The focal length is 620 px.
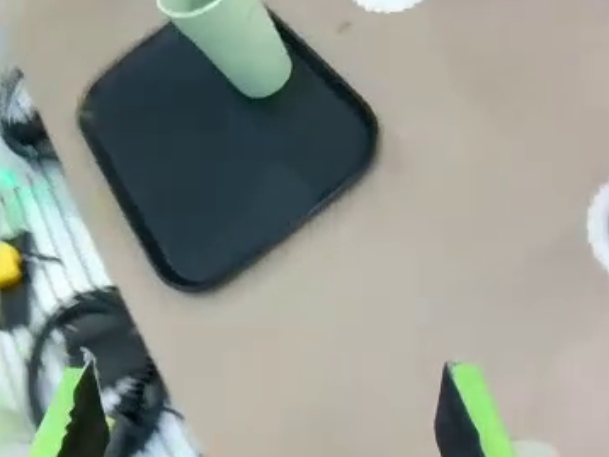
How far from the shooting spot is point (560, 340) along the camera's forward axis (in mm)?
472

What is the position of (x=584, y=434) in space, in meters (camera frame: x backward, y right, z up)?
(-0.440, 0.224, -0.163)

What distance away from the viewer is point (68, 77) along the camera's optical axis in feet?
2.515

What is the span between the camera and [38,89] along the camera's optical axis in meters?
0.780

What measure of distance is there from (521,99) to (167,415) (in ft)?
1.760

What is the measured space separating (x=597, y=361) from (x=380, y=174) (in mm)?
258

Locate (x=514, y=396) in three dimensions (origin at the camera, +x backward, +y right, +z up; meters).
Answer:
(-0.469, 0.171, -0.135)

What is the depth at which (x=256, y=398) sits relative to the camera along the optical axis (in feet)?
1.752

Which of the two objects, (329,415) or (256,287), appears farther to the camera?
(256,287)

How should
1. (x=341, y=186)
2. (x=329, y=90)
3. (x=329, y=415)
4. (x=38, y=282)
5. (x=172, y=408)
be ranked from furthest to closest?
(x=38, y=282) → (x=172, y=408) → (x=329, y=90) → (x=341, y=186) → (x=329, y=415)

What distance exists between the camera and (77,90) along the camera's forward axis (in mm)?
752

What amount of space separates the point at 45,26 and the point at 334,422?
70.5 cm

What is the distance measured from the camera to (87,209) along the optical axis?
0.669m

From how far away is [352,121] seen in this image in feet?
1.952

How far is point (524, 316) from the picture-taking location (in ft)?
1.600

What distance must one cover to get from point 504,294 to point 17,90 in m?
0.864

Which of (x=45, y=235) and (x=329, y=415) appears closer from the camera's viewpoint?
(x=329, y=415)

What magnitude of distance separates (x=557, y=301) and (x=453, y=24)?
301mm

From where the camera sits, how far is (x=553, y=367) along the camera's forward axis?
1.528 feet

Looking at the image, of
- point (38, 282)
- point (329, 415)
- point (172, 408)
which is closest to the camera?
point (329, 415)

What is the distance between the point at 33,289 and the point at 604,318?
2.443 ft

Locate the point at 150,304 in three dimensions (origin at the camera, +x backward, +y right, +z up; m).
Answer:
(-0.599, -0.152, -0.077)

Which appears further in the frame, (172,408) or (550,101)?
(172,408)
